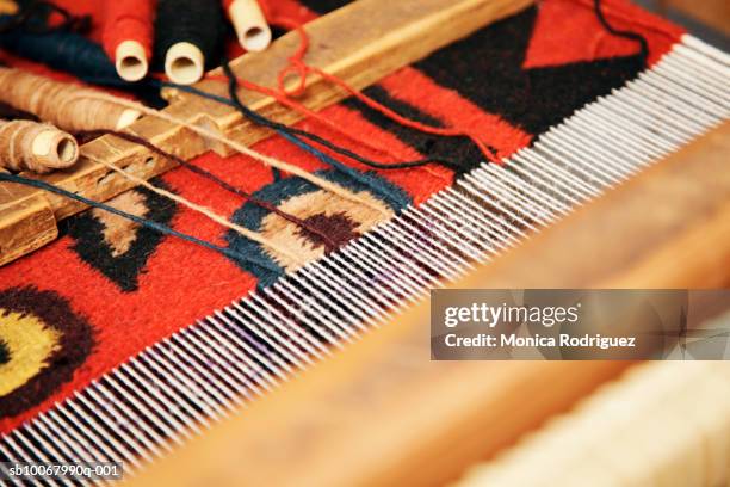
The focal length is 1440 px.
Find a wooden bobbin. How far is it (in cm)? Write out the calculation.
Pixel: (184, 63)
Endpoints: (177, 43), (191, 84)
Size in pixels = √((191 − 177)² + (84 − 43)²) = 43 px
Real size ≈ 2.4 cm
Depth = focal length × real size ÷ size in pixels = 1440 × 2.4 ÷ 43 = 80.4 cm
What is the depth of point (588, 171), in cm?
76.0
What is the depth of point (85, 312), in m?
0.70
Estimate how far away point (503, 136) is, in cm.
78.8
